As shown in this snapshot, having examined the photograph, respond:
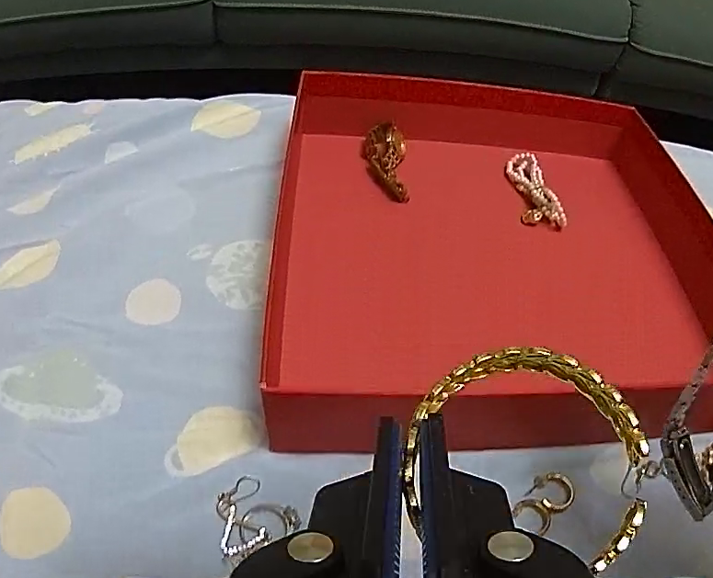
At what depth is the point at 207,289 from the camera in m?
0.285

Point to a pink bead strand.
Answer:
[535, 188]

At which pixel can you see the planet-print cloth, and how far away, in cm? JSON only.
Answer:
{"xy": [0, 340], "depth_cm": 25.0}

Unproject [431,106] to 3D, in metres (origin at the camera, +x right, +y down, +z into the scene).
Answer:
(0.049, -0.123, 0.368)

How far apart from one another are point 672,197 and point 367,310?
0.208m

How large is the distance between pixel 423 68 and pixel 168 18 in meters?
0.434

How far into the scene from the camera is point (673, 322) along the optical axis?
28.8 cm

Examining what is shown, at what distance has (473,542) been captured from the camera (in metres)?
0.082

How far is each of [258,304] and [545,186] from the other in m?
0.208

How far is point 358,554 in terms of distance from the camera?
3.19 inches

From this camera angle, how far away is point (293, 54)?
0.891 metres

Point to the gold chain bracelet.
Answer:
[529, 381]

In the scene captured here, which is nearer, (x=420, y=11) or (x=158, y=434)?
(x=158, y=434)

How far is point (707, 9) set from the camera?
84.0cm

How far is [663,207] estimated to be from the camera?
328 mm

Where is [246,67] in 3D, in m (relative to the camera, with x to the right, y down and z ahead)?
(-0.199, -0.385, 0.934)

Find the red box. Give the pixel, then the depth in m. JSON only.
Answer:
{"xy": [322, 423], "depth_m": 0.205}

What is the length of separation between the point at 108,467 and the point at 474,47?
0.845 metres

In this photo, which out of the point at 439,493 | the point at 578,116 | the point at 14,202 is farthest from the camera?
the point at 578,116

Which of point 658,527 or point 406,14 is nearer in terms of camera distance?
point 658,527

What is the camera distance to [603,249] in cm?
32.5
